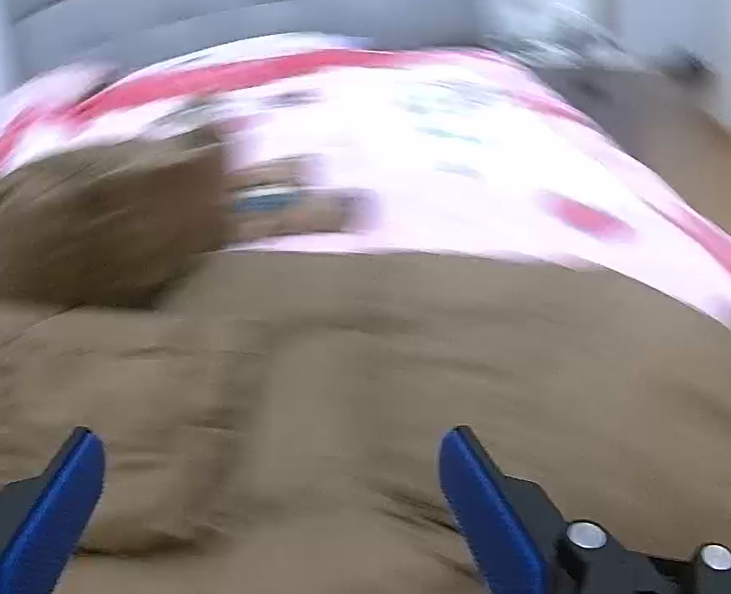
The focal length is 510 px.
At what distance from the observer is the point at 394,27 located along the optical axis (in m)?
1.346

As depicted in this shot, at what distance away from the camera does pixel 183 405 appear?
0.245 m

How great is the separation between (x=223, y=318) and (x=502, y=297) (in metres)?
0.166

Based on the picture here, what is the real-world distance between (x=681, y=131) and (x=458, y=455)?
8.703 ft

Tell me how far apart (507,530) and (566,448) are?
12.9 centimetres

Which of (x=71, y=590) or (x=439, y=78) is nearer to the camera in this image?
(x=71, y=590)

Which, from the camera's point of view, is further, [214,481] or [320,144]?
[320,144]

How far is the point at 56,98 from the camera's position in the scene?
3.715 ft

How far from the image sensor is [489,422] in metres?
0.211

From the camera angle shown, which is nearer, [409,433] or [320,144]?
[409,433]

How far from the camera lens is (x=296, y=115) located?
0.835m

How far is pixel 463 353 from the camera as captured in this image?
0.803ft

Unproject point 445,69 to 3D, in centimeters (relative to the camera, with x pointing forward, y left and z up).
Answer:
(108.0, -19.7, 51.0)

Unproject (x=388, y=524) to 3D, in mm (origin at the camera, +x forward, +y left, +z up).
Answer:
(189, -12, -89)

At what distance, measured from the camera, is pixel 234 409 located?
24.1 cm

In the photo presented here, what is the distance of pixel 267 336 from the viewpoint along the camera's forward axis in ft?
0.937

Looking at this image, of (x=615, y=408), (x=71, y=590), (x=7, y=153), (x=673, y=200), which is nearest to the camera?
(x=71, y=590)

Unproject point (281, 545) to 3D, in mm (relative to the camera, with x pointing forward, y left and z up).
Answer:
(180, 29, -95)

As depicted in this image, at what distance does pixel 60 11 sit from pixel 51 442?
5.428ft

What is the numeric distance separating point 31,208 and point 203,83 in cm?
90.8

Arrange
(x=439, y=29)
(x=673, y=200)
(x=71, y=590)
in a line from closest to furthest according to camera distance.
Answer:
(x=71, y=590) < (x=673, y=200) < (x=439, y=29)

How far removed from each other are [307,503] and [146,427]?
0.095m

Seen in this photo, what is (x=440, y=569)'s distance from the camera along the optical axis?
0.177 m
